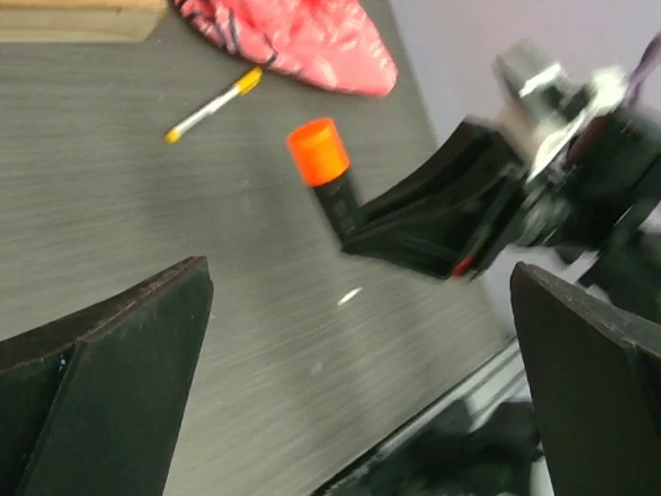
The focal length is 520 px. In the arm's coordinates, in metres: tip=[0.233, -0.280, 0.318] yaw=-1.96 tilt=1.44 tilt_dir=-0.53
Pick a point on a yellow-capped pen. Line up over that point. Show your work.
Yellow-capped pen: at (249, 80)
Where the gripper would land: (35, 386)
Offset right in the picture ≈ 0.106 m
Offset up in the picture ≈ 0.316 m
Picture right, in the arm's axes = (cos(yaw), sin(yaw)) = (cos(-1.96), sin(-1.96)) = (-0.379, -0.925)
Picture up, in the arm's axes = (-sin(yaw), cos(yaw)) = (0.925, -0.379)
Move = offset right × picture right + offset up × picture up = 0.106 × (-0.379, -0.925) + 0.316 × (0.925, -0.379) = (0.252, -0.218) m
New position = tip + move = (0.233, -0.280) + (0.252, -0.218) = (0.485, -0.498) m
Distance to move = √(0.252² + (-0.218)²) = 0.333 m
Lined up before moving (within 0.02 m)? 0.333 ≥ 0.02, so no
